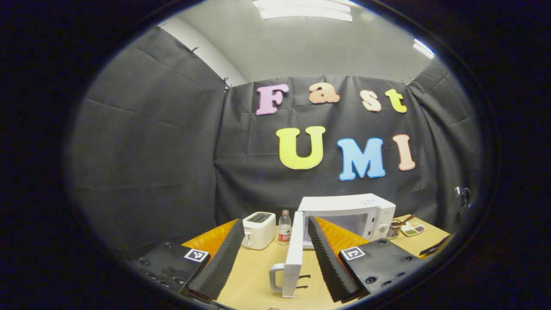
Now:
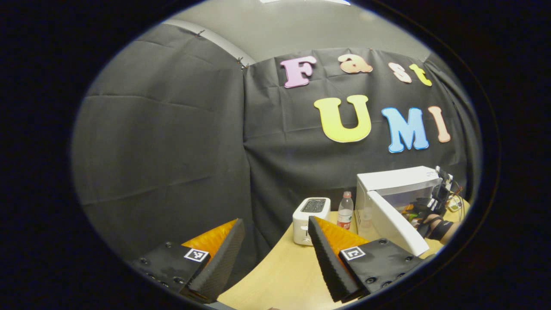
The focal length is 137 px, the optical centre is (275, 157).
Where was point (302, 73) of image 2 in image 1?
[273, 101]
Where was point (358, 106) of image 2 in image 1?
[314, 137]
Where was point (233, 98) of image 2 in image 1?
[210, 120]
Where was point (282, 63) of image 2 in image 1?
[259, 90]
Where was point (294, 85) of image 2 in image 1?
[263, 112]
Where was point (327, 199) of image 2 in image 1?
[272, 215]
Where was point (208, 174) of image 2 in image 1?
[180, 183]
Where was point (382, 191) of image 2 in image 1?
[309, 213]
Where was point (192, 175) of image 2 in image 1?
[168, 182]
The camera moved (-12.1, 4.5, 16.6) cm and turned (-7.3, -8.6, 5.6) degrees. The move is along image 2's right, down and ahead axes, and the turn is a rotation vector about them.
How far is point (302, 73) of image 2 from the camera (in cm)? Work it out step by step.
In image 1: (273, 101)
Lens distortion: too large to triangulate
Depth by eye ≈ 88.9 cm
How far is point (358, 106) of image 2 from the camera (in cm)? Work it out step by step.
In image 1: (314, 137)
Lens distortion: too large to triangulate
Depth by eye ≈ 69.1 cm
